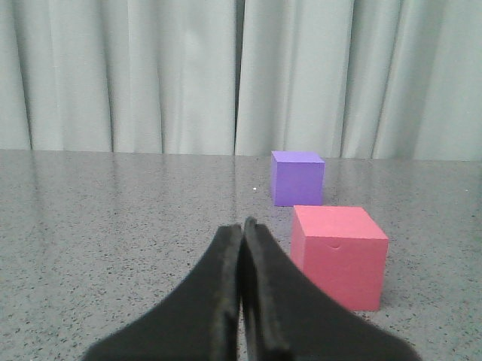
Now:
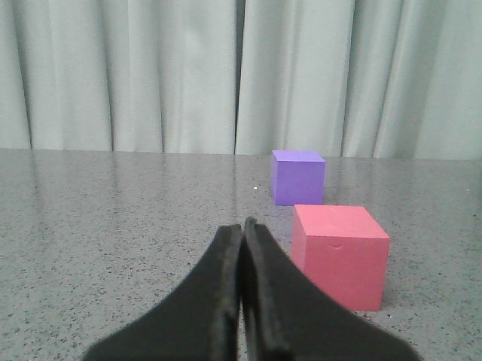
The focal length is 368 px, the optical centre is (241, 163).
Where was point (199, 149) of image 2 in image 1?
[199, 150]
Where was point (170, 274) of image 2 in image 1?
[170, 275]
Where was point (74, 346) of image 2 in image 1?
[74, 346]
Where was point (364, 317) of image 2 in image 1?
[363, 317]
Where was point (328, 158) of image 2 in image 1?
[328, 159]
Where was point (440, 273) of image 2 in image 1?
[438, 273]
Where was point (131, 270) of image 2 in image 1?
[131, 270]
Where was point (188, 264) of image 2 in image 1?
[188, 264]
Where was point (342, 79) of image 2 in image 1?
[341, 80]
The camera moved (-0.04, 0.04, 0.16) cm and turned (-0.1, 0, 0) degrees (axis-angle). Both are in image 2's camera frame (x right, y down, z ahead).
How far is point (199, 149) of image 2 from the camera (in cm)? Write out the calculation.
Match in image 1: (199, 150)
Lens distortion: small
Corrected for the turn = (199, 150) rotated by (0.1, 0, 0) degrees = (199, 149)
Disparity in x = 199 - 199 = 0 px, too small to triangulate
Estimated depth ≈ 74.2 cm
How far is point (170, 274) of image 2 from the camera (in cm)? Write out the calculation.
Match in image 1: (170, 275)
Lens distortion: small
Corrected for the turn = (170, 275) rotated by (0.1, 0, 0) degrees = (170, 274)
Disparity in x = 170 - 170 = 0 px, too small to triangulate
Estimated depth ≈ 32.4 cm
